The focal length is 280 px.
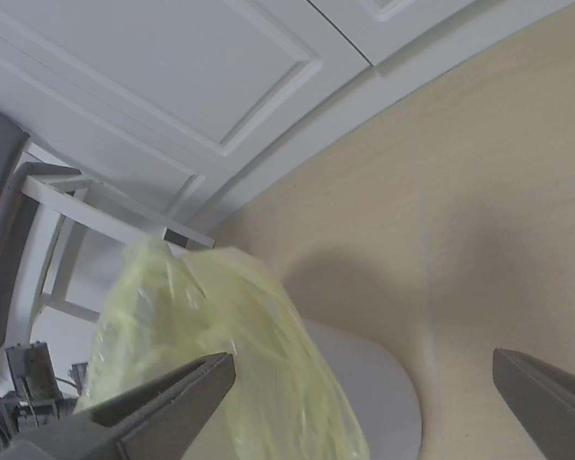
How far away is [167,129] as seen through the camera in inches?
21.86

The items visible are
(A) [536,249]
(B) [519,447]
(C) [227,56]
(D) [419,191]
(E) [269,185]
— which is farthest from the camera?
(E) [269,185]

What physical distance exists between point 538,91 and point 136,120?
67.5 centimetres

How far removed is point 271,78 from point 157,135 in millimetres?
296

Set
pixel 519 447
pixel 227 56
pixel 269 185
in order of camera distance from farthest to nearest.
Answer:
pixel 269 185, pixel 227 56, pixel 519 447

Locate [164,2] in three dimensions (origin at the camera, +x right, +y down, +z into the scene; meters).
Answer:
(-0.192, -0.309, 0.326)

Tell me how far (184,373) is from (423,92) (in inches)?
17.91

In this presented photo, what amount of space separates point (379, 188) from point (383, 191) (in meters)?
0.011

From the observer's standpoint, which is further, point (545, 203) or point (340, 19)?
point (340, 19)

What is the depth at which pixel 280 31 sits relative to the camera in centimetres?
34.7

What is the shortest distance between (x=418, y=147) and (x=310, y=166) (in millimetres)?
261

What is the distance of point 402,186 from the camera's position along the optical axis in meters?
0.339

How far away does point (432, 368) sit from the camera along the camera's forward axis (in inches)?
8.69

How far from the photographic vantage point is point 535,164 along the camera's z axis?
0.650ft

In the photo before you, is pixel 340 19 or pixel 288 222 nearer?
pixel 340 19

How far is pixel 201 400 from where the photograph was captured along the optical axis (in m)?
0.079

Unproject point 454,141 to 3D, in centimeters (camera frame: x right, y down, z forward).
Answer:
(19.9, -10.9, 29.4)

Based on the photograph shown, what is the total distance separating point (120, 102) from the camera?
1.652 ft

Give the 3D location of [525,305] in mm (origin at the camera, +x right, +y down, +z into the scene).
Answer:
(185, 64, 171)

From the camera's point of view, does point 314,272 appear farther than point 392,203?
Yes

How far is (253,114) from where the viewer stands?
49.4 cm

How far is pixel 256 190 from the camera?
28.09 inches

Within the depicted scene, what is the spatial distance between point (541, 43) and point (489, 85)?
0.095 meters
